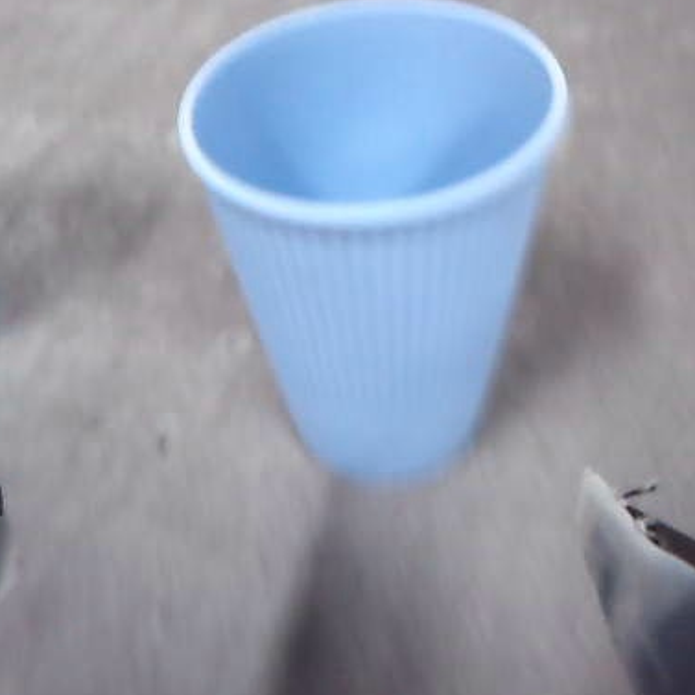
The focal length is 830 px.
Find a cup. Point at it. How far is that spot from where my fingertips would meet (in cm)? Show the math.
Where the fingertips would meet: pixel (303, 511), depth ≈ 13.4 cm
Cup: pixel (369, 137), depth ≈ 22.4 cm
Ahead = object depth - fingertip depth = 22.4 - 13.4 = 9.0 cm
Right of the fingertips ≈ 1.8 cm
Down from the fingertips ≈ -8.4 cm
Distance = √(ahead² + right² + down²) = √(9.0² + 1.8² + (-8.4)²) = 12.4 cm
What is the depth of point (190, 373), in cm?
27.4
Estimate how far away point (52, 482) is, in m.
0.25
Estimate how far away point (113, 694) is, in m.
0.21
